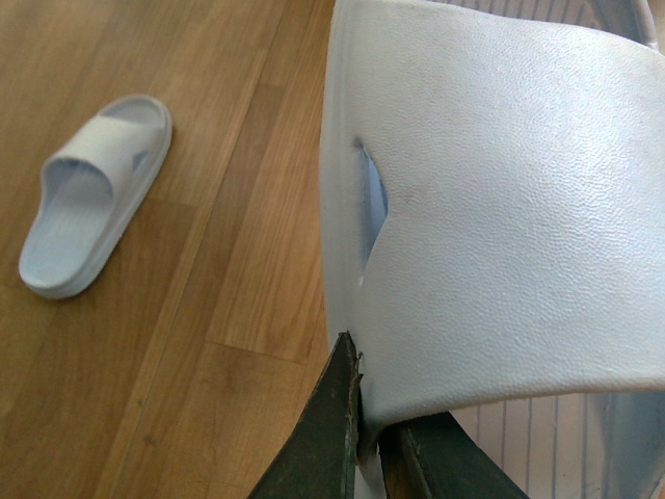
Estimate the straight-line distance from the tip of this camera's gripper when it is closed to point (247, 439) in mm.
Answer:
324

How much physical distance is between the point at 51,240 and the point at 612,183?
1.621 feet

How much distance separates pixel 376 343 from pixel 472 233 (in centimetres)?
2.5

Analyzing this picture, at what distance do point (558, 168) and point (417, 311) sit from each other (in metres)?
0.033

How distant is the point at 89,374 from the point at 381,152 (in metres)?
0.425

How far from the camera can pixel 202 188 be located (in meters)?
0.465

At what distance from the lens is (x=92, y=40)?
0.554 m

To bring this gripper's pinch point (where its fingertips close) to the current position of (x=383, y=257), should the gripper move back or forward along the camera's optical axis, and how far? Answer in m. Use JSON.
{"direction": "back", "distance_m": 0.026}

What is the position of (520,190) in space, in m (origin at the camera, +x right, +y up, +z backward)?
(0.030, 0.010, -0.066)

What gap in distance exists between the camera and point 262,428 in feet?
1.242

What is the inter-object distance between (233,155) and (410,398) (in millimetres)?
453

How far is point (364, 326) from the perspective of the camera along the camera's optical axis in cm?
7.8

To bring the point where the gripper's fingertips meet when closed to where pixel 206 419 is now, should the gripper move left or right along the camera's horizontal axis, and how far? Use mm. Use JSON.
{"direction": "left", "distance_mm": 125}

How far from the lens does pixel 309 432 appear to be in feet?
0.212

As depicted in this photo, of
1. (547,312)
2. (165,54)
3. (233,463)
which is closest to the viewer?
(547,312)

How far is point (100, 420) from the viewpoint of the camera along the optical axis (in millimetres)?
385

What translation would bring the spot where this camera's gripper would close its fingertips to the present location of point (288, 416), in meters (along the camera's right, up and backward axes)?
(-0.049, -0.127, -0.281)

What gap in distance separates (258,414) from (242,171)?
10.28 inches

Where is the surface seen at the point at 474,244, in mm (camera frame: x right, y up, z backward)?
(22, 1, -66)

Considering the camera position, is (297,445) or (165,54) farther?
(165,54)

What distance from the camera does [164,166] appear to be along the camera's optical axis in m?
0.478

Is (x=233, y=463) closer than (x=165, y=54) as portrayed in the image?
Yes

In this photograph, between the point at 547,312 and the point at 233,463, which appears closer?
the point at 547,312

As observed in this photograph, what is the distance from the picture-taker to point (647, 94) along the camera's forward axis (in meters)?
0.076

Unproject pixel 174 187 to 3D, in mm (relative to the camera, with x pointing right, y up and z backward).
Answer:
(-180, 75, -467)

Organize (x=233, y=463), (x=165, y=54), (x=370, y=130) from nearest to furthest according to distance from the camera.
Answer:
(x=370, y=130) < (x=233, y=463) < (x=165, y=54)

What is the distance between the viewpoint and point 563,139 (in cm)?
6.9
